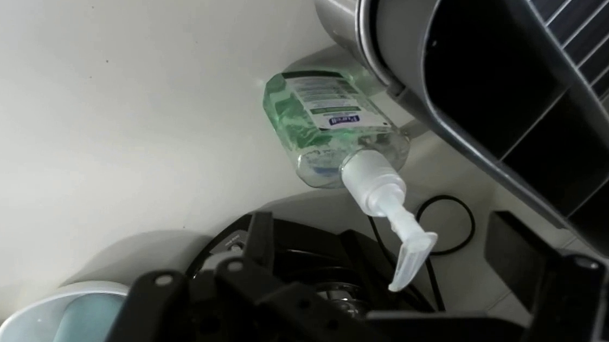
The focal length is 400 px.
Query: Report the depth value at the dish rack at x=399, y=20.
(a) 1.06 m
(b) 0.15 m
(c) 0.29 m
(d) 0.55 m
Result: (b) 0.15 m
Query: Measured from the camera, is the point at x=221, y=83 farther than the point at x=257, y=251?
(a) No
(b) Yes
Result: (b) Yes
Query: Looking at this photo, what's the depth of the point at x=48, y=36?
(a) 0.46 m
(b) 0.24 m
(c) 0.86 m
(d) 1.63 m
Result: (b) 0.24 m
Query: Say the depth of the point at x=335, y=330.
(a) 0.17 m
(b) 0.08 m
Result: (b) 0.08 m
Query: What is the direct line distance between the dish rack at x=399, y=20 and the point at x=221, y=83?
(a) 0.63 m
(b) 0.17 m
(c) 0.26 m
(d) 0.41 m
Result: (b) 0.17 m
